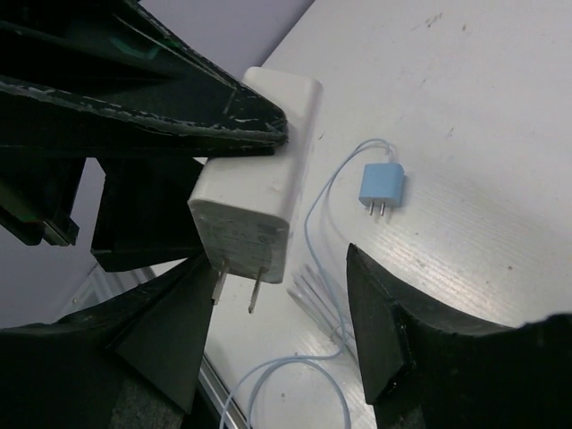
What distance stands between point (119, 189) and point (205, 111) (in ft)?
0.263

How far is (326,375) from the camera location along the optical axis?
13.78 inches

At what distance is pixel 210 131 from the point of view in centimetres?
9.4

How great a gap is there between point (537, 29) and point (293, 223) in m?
0.449

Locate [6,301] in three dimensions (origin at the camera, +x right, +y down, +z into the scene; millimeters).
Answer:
(-451, 140, 547)

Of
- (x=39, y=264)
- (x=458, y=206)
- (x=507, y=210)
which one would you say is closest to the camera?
(x=507, y=210)

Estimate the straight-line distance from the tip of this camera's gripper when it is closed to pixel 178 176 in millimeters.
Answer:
59

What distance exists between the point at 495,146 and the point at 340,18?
35.5cm

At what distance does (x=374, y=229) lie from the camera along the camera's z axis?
390mm

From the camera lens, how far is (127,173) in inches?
6.27

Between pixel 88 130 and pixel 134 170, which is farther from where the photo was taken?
pixel 134 170

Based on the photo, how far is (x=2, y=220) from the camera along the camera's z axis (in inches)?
4.60

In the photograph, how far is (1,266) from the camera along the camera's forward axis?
51.6 cm

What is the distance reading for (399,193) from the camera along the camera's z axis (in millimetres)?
378

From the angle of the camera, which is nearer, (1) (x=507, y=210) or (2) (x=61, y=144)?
(2) (x=61, y=144)

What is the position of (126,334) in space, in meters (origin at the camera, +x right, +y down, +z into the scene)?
(-0.033, 0.024, 0.069)

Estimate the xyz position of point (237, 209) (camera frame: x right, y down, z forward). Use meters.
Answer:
(-0.015, -0.001, 0.095)

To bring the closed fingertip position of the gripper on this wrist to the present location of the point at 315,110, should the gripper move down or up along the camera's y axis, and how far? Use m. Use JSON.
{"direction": "up", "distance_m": 0.052}

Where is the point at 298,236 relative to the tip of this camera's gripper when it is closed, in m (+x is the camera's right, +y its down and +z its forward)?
(0.011, 0.011, 0.289)

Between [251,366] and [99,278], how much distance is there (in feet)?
1.169

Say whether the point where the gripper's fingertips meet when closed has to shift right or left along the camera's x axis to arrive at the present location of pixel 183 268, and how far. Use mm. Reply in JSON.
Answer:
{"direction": "left", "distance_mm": 31}

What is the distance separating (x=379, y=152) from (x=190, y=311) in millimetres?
364

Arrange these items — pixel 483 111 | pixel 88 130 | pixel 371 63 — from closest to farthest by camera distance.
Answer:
pixel 88 130, pixel 483 111, pixel 371 63

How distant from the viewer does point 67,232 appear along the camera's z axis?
14.2cm

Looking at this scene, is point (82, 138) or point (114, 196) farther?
point (114, 196)

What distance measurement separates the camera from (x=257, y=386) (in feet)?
1.244

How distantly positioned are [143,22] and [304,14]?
0.605m
